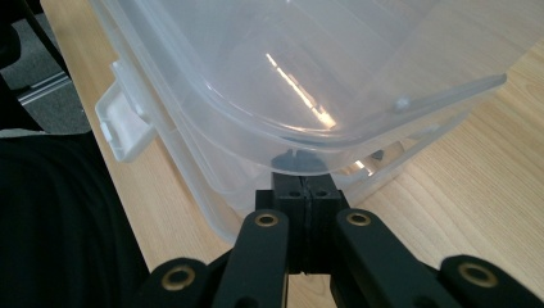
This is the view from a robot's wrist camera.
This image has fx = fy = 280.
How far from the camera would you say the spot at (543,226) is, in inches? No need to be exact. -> About 9 inches from the camera.
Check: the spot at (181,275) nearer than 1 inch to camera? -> Nope.
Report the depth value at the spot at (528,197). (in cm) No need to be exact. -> The spot at (528,197) sits about 24 centimeters away.
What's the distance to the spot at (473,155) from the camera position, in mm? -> Looks like 261 millimeters.
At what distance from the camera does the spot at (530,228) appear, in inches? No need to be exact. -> That's 9 inches.
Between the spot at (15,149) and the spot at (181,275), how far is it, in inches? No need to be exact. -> Just about 13 inches.
